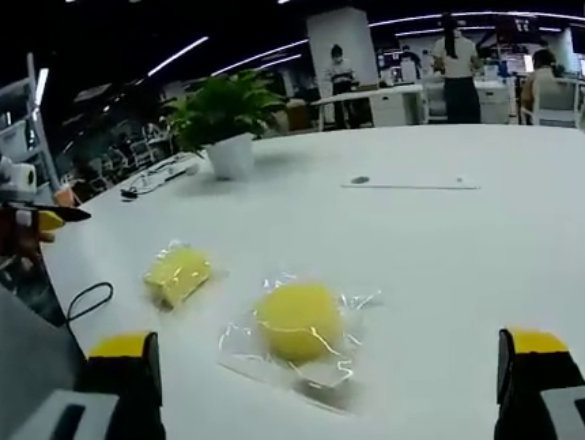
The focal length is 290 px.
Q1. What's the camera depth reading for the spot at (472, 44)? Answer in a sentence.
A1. In camera coordinates, the spot at (472, 44) has a depth of 187.6 centimetres.

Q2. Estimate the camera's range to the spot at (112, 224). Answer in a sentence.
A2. The photo places the spot at (112, 224) at a depth of 83.8 centimetres.

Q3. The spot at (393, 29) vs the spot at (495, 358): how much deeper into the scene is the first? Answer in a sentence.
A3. From the viewpoint, the spot at (393, 29) is farther than the spot at (495, 358) by approximately 444.0 centimetres.

